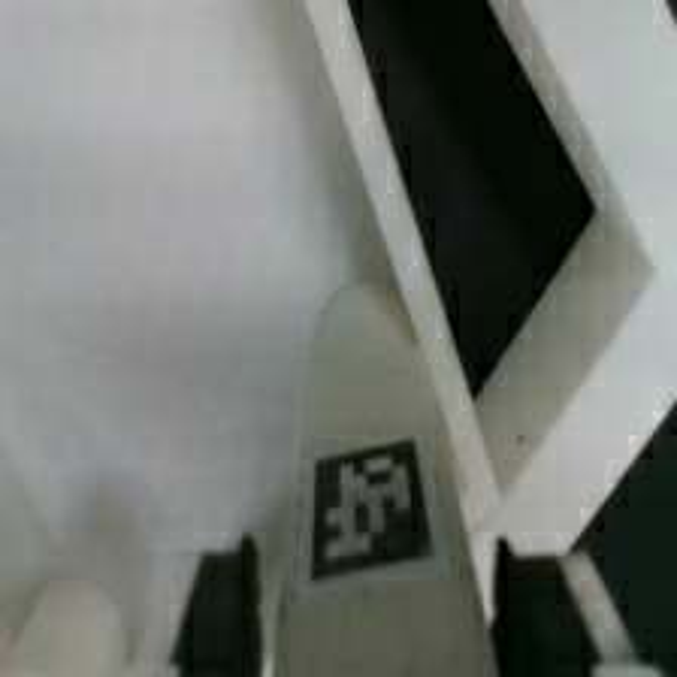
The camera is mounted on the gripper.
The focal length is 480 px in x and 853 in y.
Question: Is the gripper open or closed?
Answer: I can't tell for sure

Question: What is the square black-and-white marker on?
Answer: The pale finger with a rounded tip

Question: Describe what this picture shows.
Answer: A blurry close-up shows a pale, round-tipped finger with a black-and-white square marker, against a white surface and beside a white frame with a dark opening.

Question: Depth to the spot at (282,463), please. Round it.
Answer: ~16 centimetres

